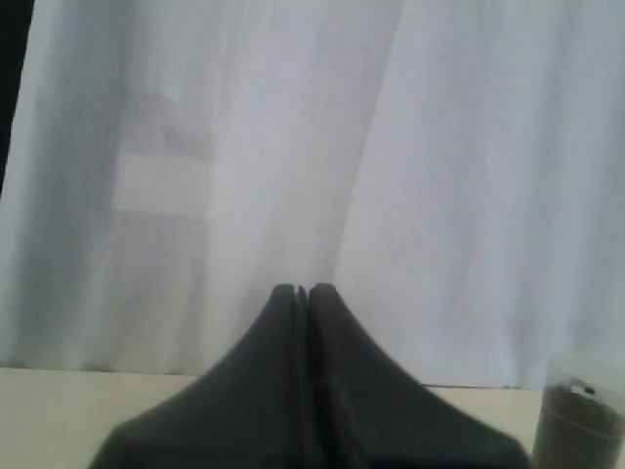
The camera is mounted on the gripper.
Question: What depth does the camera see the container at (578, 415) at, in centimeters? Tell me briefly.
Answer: Along the camera's viewing axis, the container at (578, 415) is 41.8 centimeters out.

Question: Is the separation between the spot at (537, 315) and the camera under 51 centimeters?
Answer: Nope

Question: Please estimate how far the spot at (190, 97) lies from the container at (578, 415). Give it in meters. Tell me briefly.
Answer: A string stretched from the spot at (190, 97) to the container at (578, 415) would measure 0.524 meters.

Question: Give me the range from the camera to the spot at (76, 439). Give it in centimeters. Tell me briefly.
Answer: The spot at (76, 439) has a depth from the camera of 51.3 centimeters.

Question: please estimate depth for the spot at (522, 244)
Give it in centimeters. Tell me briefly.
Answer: Looking through the camera, the spot at (522, 244) is about 72.5 centimeters away.

